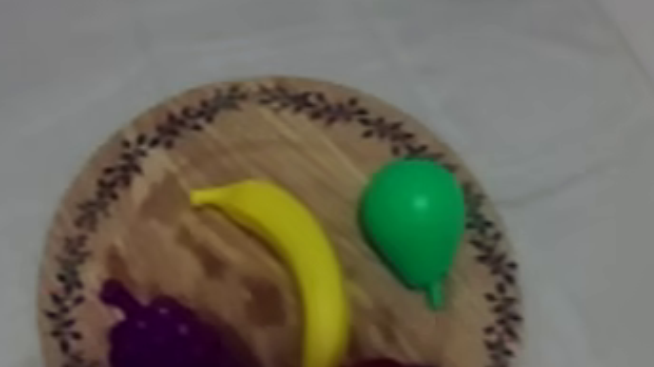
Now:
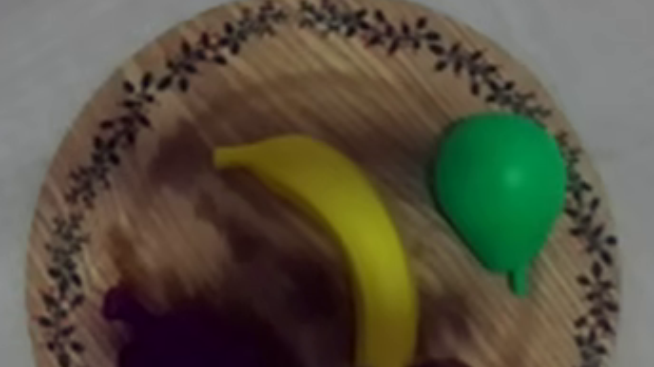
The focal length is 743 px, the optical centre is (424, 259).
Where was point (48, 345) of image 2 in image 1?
[52, 333]
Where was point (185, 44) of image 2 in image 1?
[170, 114]
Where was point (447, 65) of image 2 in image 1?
[373, 133]
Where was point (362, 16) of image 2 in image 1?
[306, 97]
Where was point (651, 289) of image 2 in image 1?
[551, 309]
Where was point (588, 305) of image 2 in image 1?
[495, 316]
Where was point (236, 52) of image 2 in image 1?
[210, 121]
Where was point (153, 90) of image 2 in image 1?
[145, 147]
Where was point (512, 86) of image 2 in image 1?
[425, 148]
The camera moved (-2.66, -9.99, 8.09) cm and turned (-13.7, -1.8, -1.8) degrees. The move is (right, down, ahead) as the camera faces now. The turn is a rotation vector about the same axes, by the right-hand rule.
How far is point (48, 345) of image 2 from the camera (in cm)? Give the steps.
Match in image 1: (52, 333)
Lens distortion: too large to triangulate
Estimated depth ≈ 32.2 cm
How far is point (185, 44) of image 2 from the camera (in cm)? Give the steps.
Match in image 1: (170, 114)
Lens distortion: too large to triangulate
Estimated depth ≈ 35.5 cm
